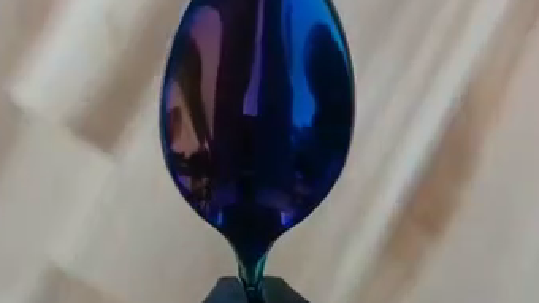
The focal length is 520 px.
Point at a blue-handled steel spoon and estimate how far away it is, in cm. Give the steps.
Location: (256, 113)
Edges: (160, 120), (352, 120)
Size in pixels = 352 − 160 = 192 px
True size ≈ 3.7 cm
Depth = focal length × true size ÷ size in pixels = 520 × 3.7 ÷ 192 = 10.0 cm
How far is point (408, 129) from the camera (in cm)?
16.1
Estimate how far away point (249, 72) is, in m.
0.09
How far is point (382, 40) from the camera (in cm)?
16.5
